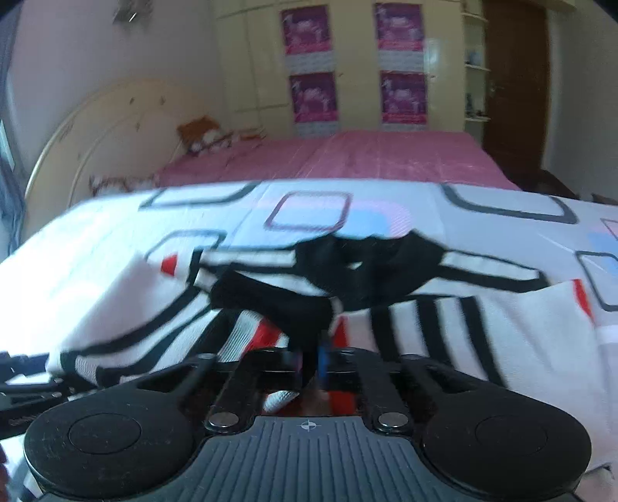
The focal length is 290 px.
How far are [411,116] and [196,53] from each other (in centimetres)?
180.5

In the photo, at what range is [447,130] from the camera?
205.1 cm

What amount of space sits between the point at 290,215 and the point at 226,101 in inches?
93.32

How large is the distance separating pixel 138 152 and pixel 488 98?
300.4 centimetres

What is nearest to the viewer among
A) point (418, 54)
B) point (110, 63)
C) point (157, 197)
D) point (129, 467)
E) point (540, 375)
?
point (129, 467)

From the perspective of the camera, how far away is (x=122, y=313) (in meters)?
0.228

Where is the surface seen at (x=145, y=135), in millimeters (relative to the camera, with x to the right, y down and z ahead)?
(-933, -749, 1319)

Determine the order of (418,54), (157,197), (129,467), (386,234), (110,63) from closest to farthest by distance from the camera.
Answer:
(129,467) → (386,234) → (157,197) → (110,63) → (418,54)

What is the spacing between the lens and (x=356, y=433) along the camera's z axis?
0.053 meters

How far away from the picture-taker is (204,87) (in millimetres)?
1834

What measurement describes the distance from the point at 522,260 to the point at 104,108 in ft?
5.416

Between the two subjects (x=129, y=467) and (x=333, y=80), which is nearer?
(x=129, y=467)

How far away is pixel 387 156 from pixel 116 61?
1.580 metres

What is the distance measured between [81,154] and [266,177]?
92.7cm

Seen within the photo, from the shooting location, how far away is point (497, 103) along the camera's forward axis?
207.0 cm

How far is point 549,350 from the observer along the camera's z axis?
164mm

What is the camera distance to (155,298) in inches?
10.26

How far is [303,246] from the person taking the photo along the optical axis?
314 millimetres

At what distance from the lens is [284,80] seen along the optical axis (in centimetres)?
204.0

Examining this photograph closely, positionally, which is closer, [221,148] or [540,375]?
[540,375]

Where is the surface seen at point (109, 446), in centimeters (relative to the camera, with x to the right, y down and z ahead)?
(-4.0, 3.6, 3.9)

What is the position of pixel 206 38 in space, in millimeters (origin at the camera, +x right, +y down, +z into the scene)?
(-838, -1858, 1676)

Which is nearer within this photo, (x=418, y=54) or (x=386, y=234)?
(x=386, y=234)
